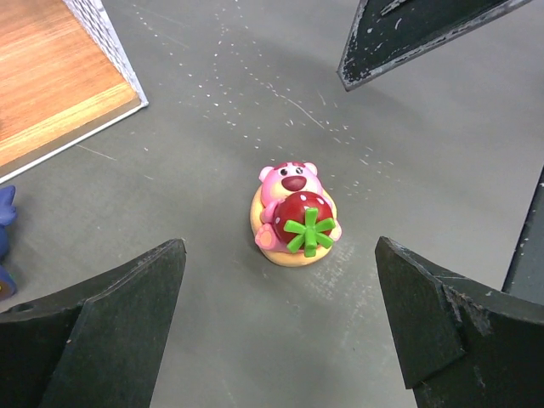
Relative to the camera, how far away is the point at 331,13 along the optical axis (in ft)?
1.036

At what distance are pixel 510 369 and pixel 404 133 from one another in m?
0.219

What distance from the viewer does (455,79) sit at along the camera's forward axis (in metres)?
0.284

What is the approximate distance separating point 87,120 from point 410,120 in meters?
0.242

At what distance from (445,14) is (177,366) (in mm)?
211

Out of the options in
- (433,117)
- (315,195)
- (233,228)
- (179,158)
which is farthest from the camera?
(433,117)

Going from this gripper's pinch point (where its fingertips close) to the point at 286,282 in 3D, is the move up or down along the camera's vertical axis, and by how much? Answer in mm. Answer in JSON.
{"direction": "down", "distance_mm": 28}

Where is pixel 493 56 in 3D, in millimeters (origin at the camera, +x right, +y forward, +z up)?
(198, 299, 135)

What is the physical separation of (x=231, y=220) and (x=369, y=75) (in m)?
0.120

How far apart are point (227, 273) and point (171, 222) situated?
51 millimetres

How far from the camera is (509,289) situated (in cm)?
20.5

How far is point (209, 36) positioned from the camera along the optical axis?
295 millimetres

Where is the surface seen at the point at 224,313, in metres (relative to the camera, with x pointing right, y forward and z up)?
(-0.030, 0.193, -0.063)

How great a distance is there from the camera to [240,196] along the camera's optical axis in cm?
22.6

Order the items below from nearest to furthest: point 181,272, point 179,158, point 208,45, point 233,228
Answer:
point 181,272, point 233,228, point 179,158, point 208,45

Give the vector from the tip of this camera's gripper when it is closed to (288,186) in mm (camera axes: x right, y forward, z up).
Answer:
(6, 38, 29)

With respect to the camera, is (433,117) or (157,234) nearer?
(157,234)

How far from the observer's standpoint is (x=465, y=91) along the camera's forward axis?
0.279m

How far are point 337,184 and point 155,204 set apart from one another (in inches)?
4.94

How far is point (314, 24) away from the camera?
30.8 cm

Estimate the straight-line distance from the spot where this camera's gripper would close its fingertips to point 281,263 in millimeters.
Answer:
51

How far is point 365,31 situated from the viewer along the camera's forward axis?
15.2cm

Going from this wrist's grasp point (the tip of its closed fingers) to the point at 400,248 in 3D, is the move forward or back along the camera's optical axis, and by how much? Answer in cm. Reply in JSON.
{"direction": "back", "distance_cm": 2.1}

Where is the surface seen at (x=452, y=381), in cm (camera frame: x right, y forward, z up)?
(4.5, 8.3, -4.5)

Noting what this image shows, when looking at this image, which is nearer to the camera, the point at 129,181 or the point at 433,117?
the point at 129,181

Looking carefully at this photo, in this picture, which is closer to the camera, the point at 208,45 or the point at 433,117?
the point at 433,117

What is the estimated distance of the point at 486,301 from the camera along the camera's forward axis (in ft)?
0.259
